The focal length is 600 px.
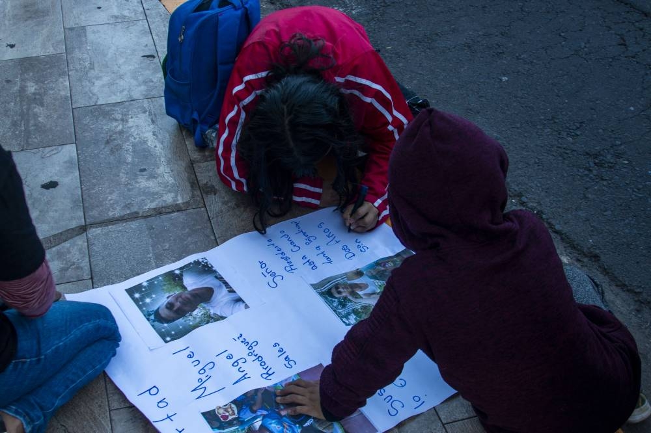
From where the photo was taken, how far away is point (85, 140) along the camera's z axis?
221cm

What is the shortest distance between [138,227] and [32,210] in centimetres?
36

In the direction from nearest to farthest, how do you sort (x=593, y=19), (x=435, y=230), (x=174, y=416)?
(x=435, y=230), (x=174, y=416), (x=593, y=19)

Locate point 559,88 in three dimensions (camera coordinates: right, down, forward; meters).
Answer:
(1.06, -0.58, 2.72)

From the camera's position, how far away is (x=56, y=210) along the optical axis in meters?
1.92

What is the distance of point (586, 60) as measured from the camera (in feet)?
9.48

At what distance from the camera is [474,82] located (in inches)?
108

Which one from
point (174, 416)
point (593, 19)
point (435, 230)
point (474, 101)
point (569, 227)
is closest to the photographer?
point (435, 230)

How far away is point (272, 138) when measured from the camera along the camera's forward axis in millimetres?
1569

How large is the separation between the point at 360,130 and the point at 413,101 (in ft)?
1.24

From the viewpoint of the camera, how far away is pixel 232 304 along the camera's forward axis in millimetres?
1610

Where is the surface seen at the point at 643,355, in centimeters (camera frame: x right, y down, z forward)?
(86, 38, 162)

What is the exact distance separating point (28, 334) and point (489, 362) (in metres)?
0.94

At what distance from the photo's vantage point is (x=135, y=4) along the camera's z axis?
3.10m

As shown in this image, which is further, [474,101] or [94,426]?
[474,101]

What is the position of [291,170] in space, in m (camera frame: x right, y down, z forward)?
(-0.09, -0.13, 1.66)

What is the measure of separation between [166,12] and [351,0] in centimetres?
101

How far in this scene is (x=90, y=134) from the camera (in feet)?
7.33

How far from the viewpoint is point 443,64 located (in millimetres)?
2857

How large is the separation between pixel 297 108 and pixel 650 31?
2.44 metres

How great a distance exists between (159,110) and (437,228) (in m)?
1.65

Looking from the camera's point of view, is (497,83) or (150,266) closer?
(150,266)

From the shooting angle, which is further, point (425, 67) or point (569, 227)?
point (425, 67)
